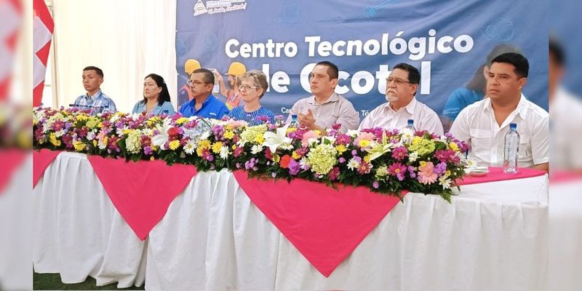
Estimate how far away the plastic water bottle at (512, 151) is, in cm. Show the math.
Edges: (513, 122), (509, 173)
True size ~ 27.9 cm
Size in the image = sqrt((513 - 509)**2 + (173 - 122)**2) = 51 px
Focal length ~ 490 px
Depth = focal length * true size / size in the image = 490 * 27.9 / 51 = 268.1 cm
